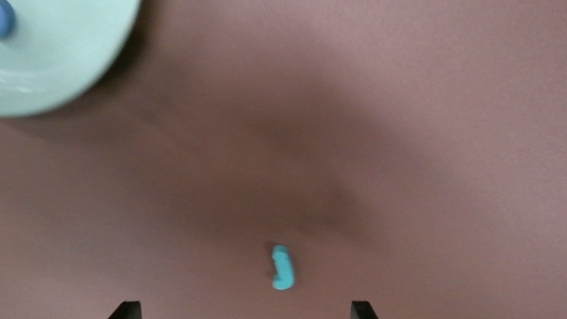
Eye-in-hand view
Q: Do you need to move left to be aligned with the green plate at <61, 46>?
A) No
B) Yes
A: B)
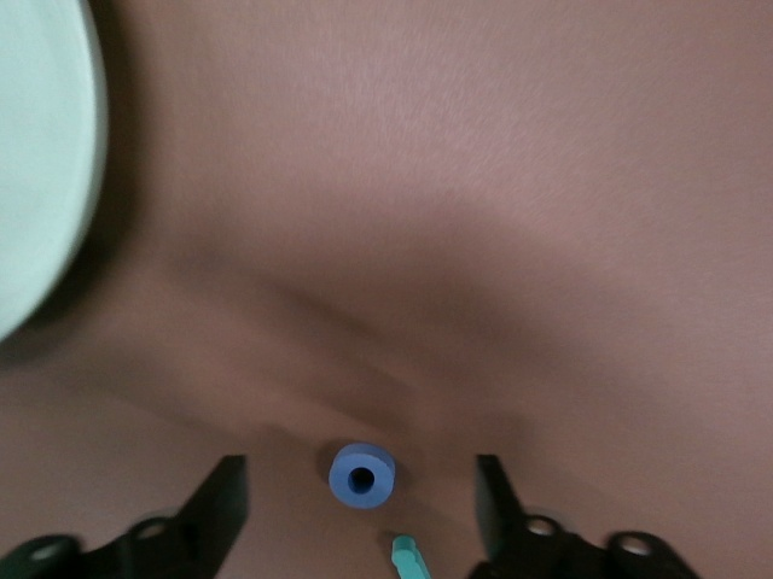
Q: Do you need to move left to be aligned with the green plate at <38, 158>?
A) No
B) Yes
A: B)
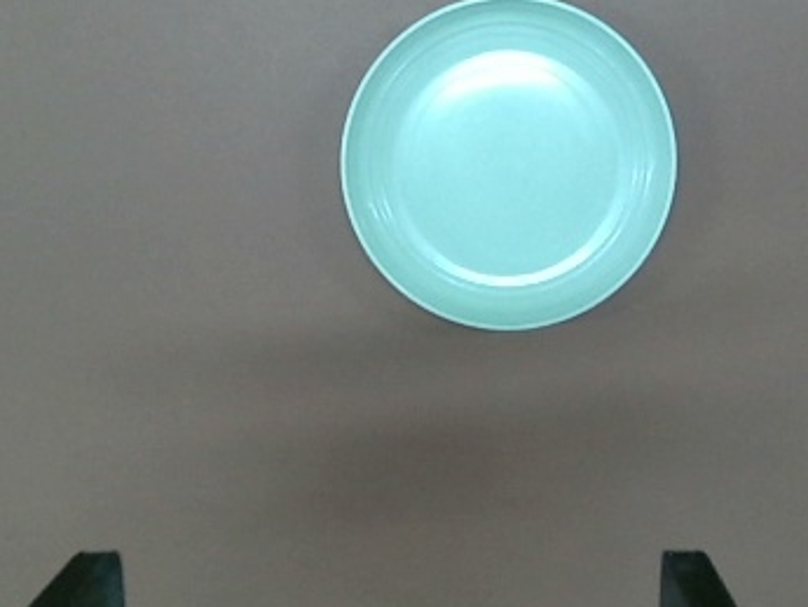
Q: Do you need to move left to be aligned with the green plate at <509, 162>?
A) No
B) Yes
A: A)
